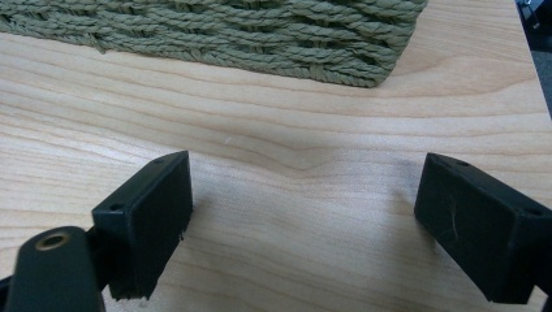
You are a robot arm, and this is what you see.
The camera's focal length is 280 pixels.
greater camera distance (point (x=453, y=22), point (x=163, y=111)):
Point (x=453, y=22).
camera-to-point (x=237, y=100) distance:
0.124 meters.
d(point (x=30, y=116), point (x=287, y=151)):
0.111 meters.
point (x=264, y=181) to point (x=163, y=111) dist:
0.055 meters.
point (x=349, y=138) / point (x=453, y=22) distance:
0.095 meters.
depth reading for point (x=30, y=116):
0.121 meters.
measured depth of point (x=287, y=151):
0.112 meters.
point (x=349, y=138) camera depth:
0.115 meters.
